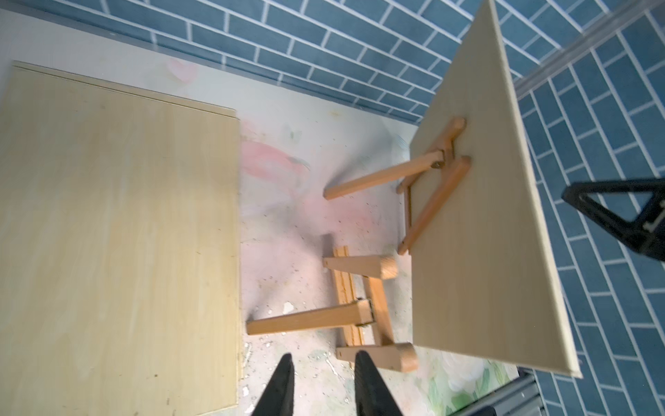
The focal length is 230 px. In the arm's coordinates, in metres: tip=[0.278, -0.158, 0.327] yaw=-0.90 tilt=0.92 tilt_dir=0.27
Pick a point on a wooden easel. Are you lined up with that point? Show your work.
Wooden easel: at (356, 312)
Spot straight below the gripper: (231, 326)
Offset right in the picture ≈ 0.089 m
Offset up in the picture ≈ 0.015 m
Picture right, in the arm's axes = (cos(yaw), sin(yaw)) = (cos(-0.90), sin(-0.90)) = (0.622, -0.783)
Picture up, in the arm's axes = (-sin(yaw), cos(yaw)) = (0.783, 0.622)
Move = offset right × picture right + offset up × picture up = 0.089 × (0.622, -0.783) + 0.015 × (0.783, 0.622) = (0.067, -0.060) m
Goal = tip + move = (0.278, -0.158) + (0.067, -0.060) = (0.345, -0.218) m
Distance to move = √(0.067² + (-0.060)²) = 0.090 m
Lined up (within 0.02 m)? 0.090 ≥ 0.02, so no
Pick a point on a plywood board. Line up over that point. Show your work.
Plywood board: at (488, 301)
Spot straight below the gripper: (231, 326)
Offset right in the picture ≈ 0.239 m
Offset up in the picture ≈ 0.027 m
Picture right, in the arm's axes = (cos(yaw), sin(yaw)) = (cos(-0.90), sin(-0.90)) = (0.622, -0.783)
Picture up, in the arm's axes = (-sin(yaw), cos(yaw)) = (0.783, 0.622)
Move = offset right × picture right + offset up × picture up = 0.239 × (0.622, -0.783) + 0.027 × (0.783, 0.622) = (0.170, -0.170) m
Goal = tip + move = (0.278, -0.158) + (0.170, -0.170) = (0.448, -0.328) m
Distance to move = √(0.170² + (-0.170)²) = 0.240 m
Already lined up (within 0.02 m)? 0.240 ≥ 0.02, so no
